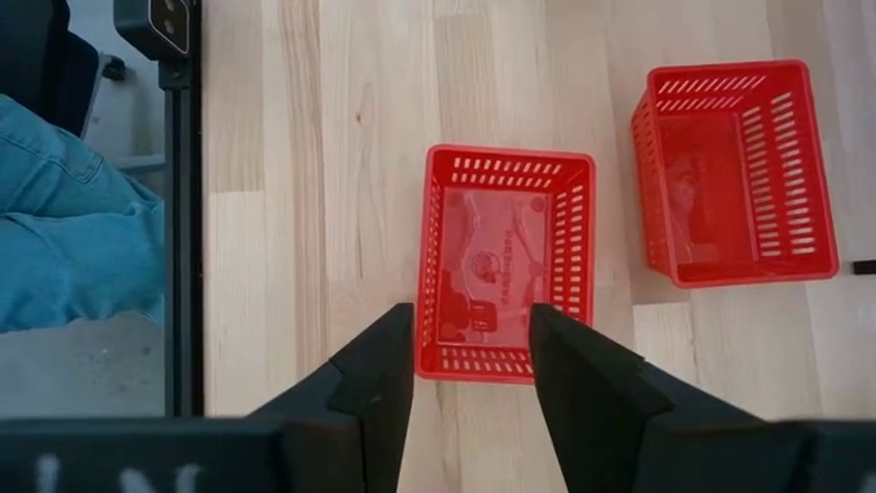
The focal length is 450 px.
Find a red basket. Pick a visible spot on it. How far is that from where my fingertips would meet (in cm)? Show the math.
Where the fingertips would meet: at (477, 323), depth ≈ 10.9 cm
Red basket: at (507, 247), depth ≈ 34.7 cm
Ahead = object depth - fingertip depth = 34.7 - 10.9 = 23.8 cm
Right of the fingertips ≈ 4.7 cm
Down from the fingertips ≈ -1.9 cm
Distance = √(ahead² + right² + down²) = √(23.8² + 4.7² + (-1.9)²) = 24.3 cm
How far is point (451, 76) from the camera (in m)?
0.358
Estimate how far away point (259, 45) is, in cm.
35.7
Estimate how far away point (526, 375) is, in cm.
29.1
